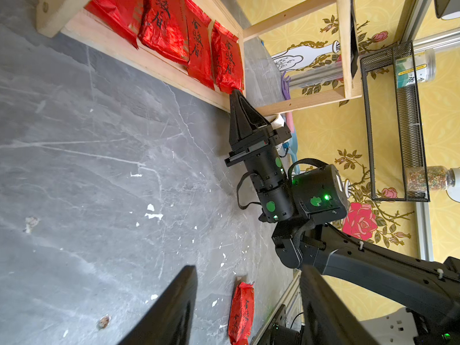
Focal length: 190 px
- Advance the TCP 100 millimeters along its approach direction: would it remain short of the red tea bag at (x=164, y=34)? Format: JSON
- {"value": true}
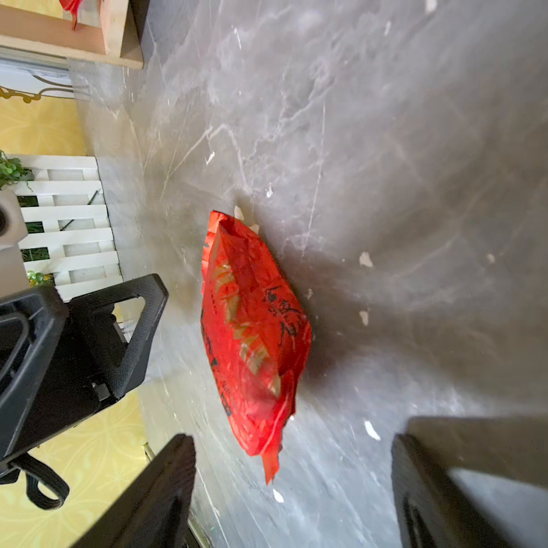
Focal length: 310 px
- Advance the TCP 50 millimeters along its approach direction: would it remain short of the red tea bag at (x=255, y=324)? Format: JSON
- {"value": false}
